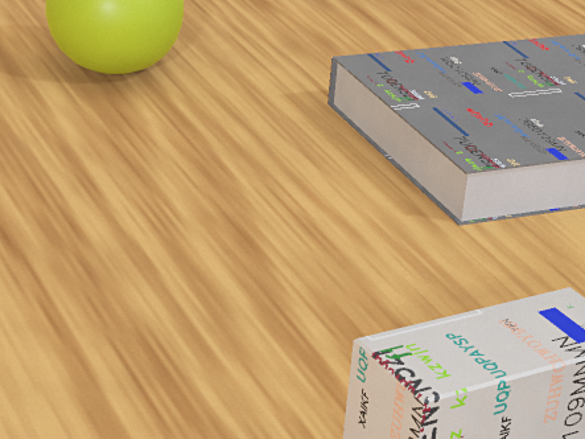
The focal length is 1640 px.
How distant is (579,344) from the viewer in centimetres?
41.4

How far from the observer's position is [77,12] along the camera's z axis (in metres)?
0.756

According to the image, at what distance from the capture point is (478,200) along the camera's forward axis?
2.211ft

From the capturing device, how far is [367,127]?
29.33 inches

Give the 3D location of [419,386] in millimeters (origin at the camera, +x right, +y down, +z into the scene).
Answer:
(30, 40, 390)

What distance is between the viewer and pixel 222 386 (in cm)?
55.2

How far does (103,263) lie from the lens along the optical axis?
2.042 feet

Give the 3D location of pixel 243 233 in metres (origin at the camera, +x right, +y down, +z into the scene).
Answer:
(-0.019, 0.006, 0.653)

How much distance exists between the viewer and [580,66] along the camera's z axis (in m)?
0.778

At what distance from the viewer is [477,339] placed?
16.22 inches

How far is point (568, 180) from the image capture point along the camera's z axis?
68.9 centimetres
